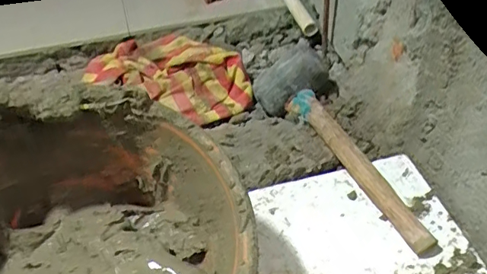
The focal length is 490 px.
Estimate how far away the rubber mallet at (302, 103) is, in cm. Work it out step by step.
Edge pixels: (275, 63), (434, 253)
True span ≈ 28.6 cm
Span in pixels = √((434 - 275)² + (253 - 63)²) = 248 px
Distance = focal length · true span / span in pixels = 490 · 28.6 / 248 = 56.5 cm
